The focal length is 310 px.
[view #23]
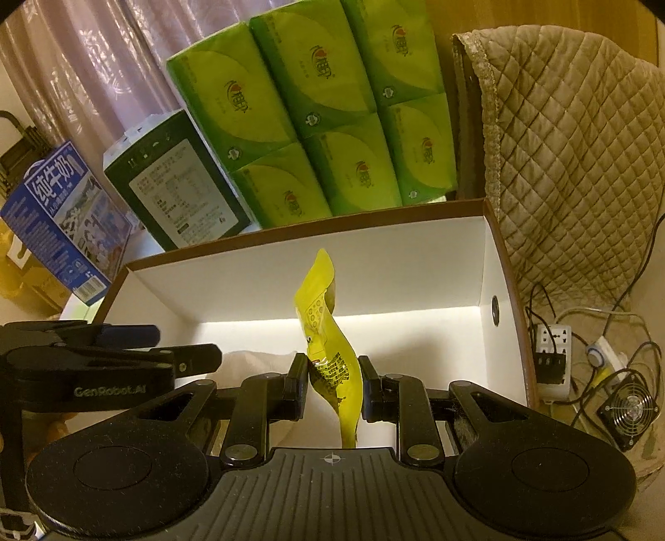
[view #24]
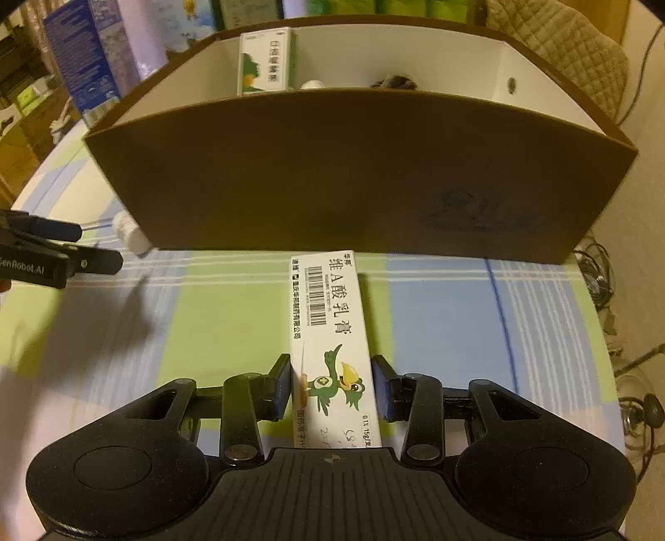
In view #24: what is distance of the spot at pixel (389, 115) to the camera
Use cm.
12.2
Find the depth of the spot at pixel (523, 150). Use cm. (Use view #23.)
33.3
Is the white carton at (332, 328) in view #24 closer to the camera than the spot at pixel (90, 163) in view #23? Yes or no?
Yes.
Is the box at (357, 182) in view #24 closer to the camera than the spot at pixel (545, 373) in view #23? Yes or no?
Yes.
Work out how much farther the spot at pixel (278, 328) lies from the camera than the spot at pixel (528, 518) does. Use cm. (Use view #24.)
15.6
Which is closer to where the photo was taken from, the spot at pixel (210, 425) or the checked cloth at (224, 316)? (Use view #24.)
spot at pixel (210, 425)
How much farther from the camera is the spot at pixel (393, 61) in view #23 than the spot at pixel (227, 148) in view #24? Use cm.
9.0
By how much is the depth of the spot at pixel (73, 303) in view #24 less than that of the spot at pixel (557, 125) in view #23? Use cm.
7.7
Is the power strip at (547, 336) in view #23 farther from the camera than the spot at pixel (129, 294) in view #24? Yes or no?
Yes.
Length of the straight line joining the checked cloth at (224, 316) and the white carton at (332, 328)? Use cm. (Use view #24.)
9.1
